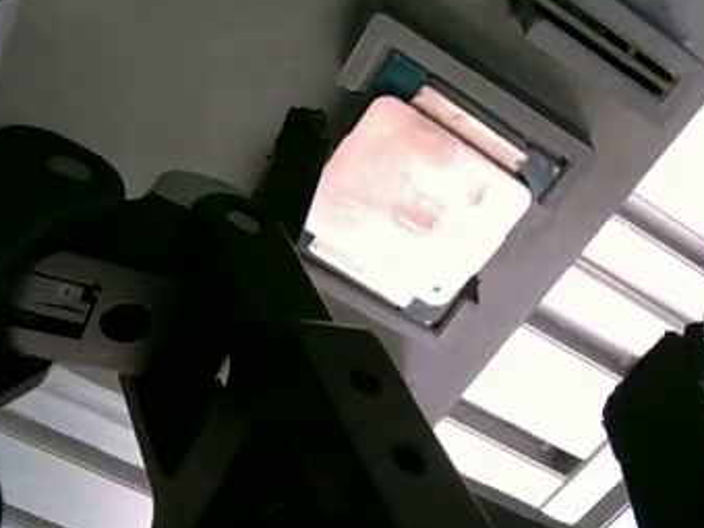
Determine whether pixel (582,495) is located at a distance greater than 45 cm from the camera. Answer yes or no.
Answer:
No.
Determine whether pixel (5,338) is located at a distance greater than 20 cm from the camera. Answer yes or no.
Answer:
No.
Determine whether pixel (79,417) is located at a distance greater than 10 cm from the camera. Answer yes or no.
Answer:
Yes.
Determine whether pixel (394,98) is located at a distance greater than 30 cm from the camera. Answer yes or no.
Answer:
No.
Determine whether pixel (495,23) is located at a distance greater than 10 cm from the camera. Answer yes or no.
Answer:
Yes.
Determine whether pixel (640,42) is located at a distance greater than 11 cm from the camera. Answer yes or no.
Answer:
Yes.
For this image, determine the depth of pixel (396,452). Give it in centimetres.
Answer:
Roughly 7.9 cm.
Distance from pixel (394,98) to pixel (640,42) (centimetres)?
Answer:
Roughly 5.1 cm.
